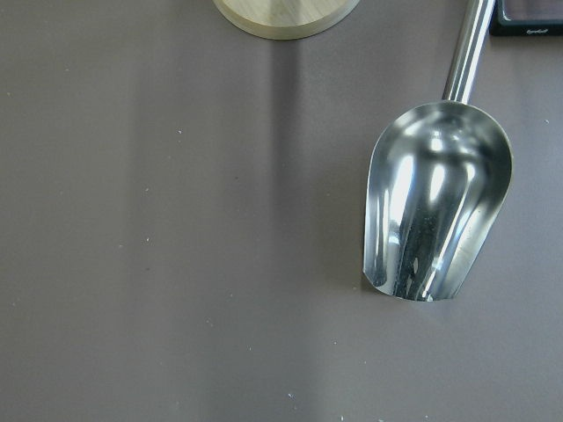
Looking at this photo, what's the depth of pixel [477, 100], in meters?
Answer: I'd estimate 0.327 meters.
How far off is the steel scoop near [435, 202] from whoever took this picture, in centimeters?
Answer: The depth is 30.4 centimeters.
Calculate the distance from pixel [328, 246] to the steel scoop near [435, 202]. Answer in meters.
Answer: Around 0.088 meters, point to point.
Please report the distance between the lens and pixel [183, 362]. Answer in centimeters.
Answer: 32.6 centimeters from the camera.
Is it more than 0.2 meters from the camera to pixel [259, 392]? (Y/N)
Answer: Y
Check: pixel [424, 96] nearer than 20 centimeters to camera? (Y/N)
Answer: N
